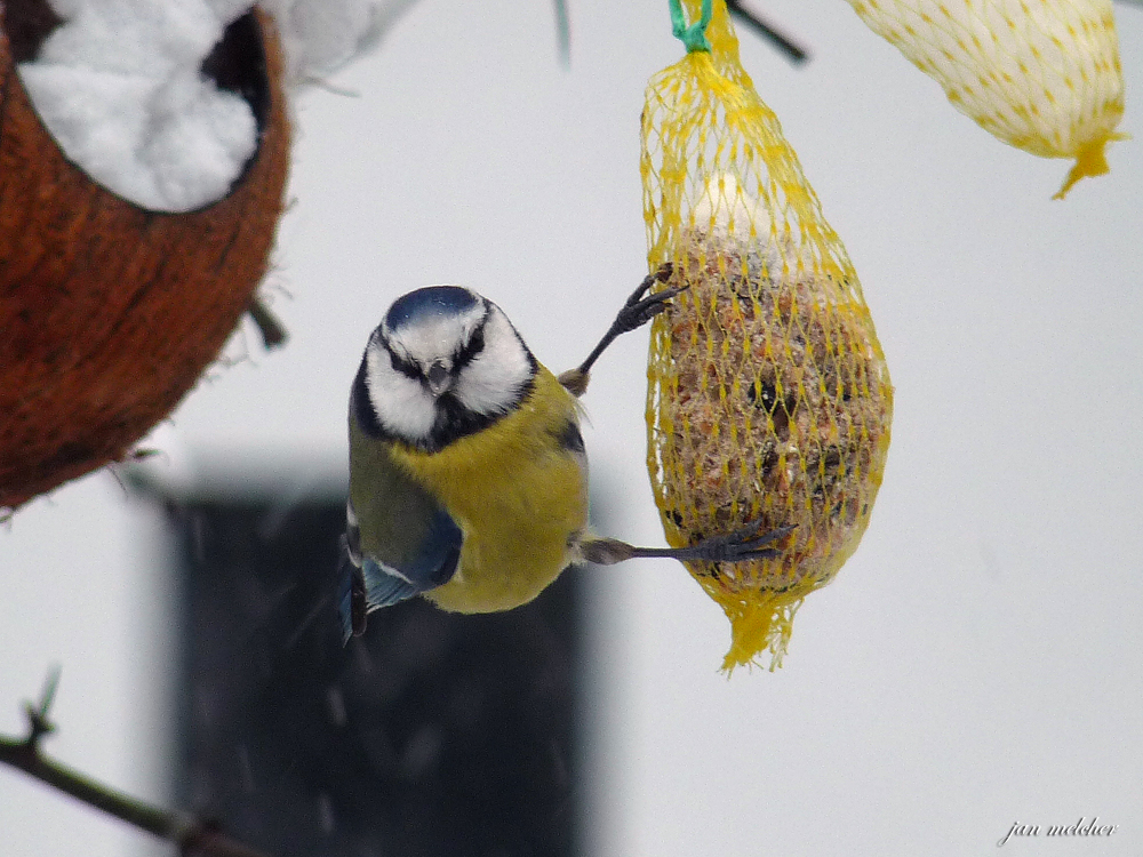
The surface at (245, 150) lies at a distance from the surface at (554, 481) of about 10 centimeters.
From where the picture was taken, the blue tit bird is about 37 centimeters away.
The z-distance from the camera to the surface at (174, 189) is 30 centimeters.
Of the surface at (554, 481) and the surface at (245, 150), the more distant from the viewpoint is the surface at (554, 481).
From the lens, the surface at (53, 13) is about 29 centimeters away.
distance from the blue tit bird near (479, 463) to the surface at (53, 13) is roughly 13 centimeters
